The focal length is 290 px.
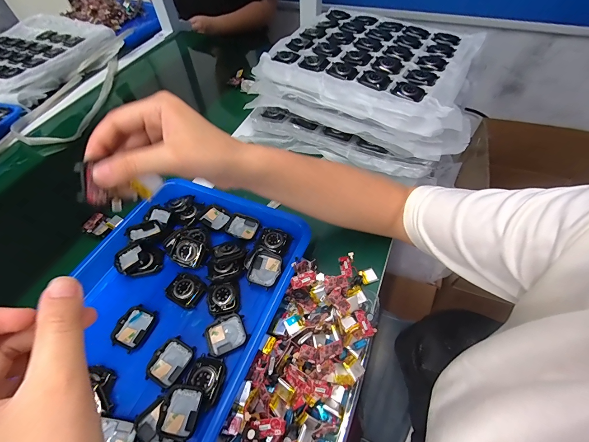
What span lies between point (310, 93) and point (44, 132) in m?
0.604

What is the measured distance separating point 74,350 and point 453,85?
1.669 feet

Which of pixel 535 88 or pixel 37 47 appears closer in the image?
pixel 37 47

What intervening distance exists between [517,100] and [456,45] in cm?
66.8

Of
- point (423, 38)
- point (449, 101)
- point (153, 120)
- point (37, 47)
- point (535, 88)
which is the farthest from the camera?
point (535, 88)

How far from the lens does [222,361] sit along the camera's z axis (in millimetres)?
305

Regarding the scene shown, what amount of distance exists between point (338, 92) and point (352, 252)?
239 millimetres

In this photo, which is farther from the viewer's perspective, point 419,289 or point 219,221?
point 419,289

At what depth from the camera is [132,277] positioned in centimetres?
36.9

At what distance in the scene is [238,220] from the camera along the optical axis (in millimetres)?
409

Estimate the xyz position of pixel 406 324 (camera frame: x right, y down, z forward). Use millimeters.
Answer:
(210, 193, 546)

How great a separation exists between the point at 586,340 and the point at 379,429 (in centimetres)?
35.9

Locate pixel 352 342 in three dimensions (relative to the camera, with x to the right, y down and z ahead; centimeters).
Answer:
(6.1, 12.8, 30.6)

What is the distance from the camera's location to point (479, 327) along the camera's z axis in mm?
413

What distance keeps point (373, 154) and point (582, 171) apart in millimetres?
778

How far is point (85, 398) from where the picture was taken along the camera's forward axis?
13.0cm

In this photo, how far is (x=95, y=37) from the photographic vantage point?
2.300 feet

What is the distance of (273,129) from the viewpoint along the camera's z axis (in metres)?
0.525

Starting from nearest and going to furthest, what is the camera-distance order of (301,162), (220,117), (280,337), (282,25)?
(301,162), (280,337), (282,25), (220,117)

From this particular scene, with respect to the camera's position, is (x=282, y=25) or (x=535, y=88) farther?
(x=282, y=25)

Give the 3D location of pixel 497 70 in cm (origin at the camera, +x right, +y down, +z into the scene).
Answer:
(60.3, -44.9, 86.9)

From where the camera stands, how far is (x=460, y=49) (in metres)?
0.456

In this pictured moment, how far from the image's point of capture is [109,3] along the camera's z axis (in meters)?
0.858
